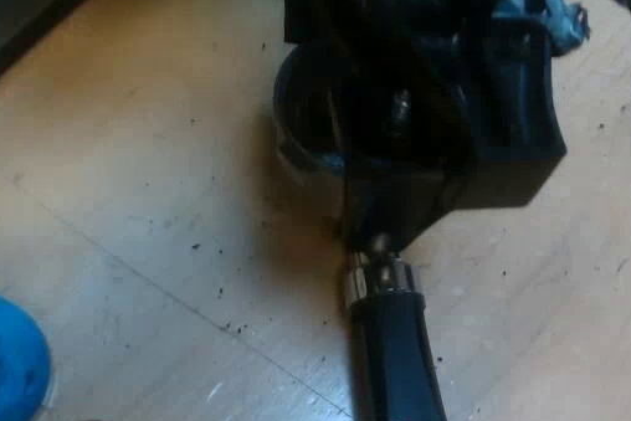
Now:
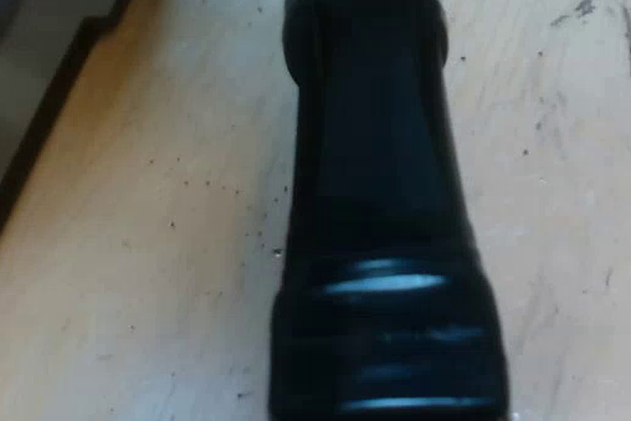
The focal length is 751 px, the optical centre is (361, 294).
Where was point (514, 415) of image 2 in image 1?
[491, 343]
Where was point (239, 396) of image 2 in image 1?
[262, 224]
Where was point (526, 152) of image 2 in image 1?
[602, 126]
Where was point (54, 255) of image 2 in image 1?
[146, 23]
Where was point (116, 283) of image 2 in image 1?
[192, 75]
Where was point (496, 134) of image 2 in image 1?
[583, 99]
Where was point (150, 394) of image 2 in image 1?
[186, 186]
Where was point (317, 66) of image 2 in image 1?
moved
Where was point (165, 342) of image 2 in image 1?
[217, 147]
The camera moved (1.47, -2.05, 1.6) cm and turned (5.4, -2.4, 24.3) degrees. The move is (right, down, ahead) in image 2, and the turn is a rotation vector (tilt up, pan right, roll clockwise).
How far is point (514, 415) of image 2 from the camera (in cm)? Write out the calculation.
Match in image 1: (491, 343)
Lens distortion: small
With the camera's turn undone = (491, 343) rotated by (-5.4, 2.4, -24.3) degrees = (548, 348)
Parallax in y = 348 - 415 = -67 px
Pixels from centre = 348 - 294 = 54 px
Depth = (focal length * move down - pixels from centre * move ahead) / parallax = (751 * (-2.05) - 54 * 1.6) / (-67) = (-1539.55 - 86.4) / (-67) = -1625.95 / (-67) = 24.3 cm
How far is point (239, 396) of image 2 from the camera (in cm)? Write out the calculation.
Match in image 1: (262, 224)
Lens distortion: small
With the camera's turn undone = (262, 224) rotated by (-5.4, 2.4, -24.3) degrees = (288, 333)
Parallax in y = 333 - 396 = -63 px
Pixels from centre = 333 - 294 = 39 px
Depth = (focal length * move down - pixels from centre * move ahead) / parallax = (751 * (-2.05) - 39 * 1.6) / (-63) = (-1539.55 - 62.4) / (-63) = -1601.95 / (-63) = 25.4 cm
